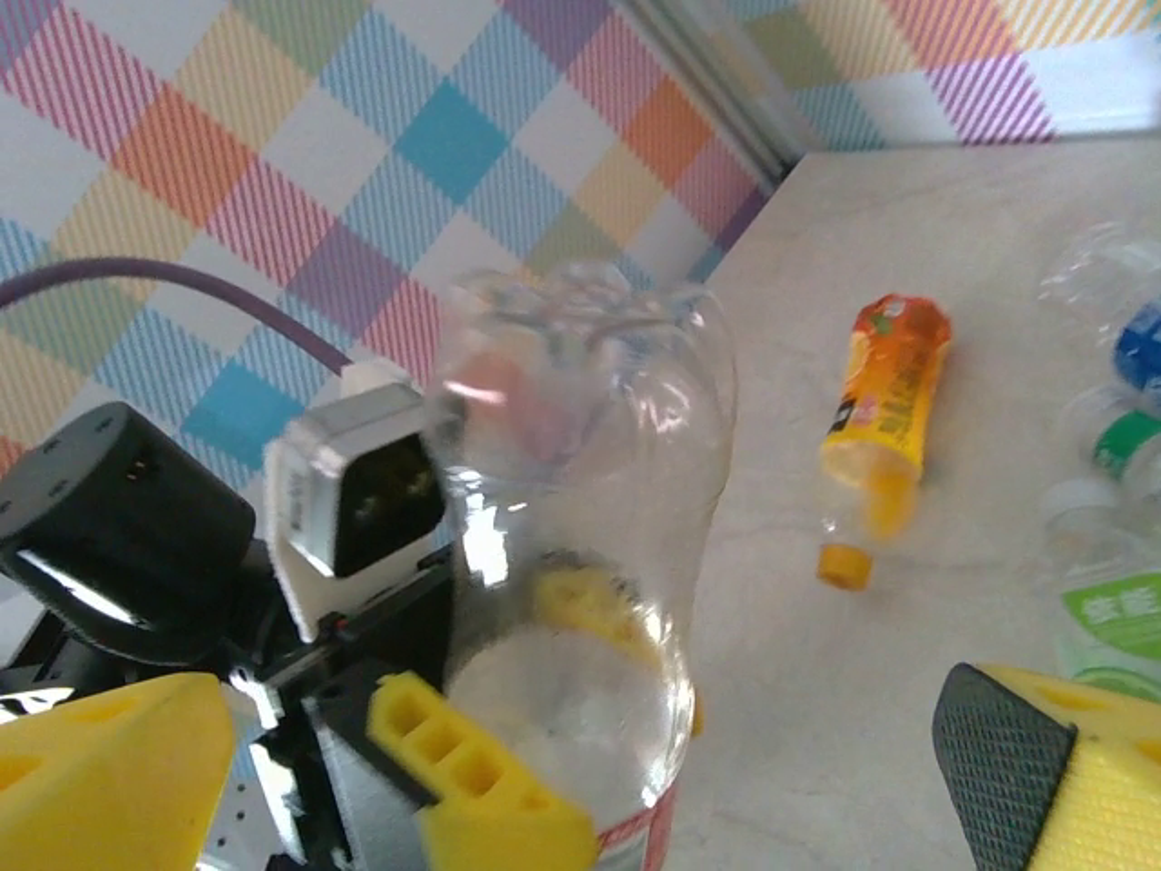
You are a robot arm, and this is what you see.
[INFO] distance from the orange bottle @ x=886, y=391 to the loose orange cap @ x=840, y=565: 4.6 inches
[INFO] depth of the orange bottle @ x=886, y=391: 17.8 inches
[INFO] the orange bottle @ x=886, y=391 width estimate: 2.2 inches
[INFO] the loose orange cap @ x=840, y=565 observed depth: 16.6 inches
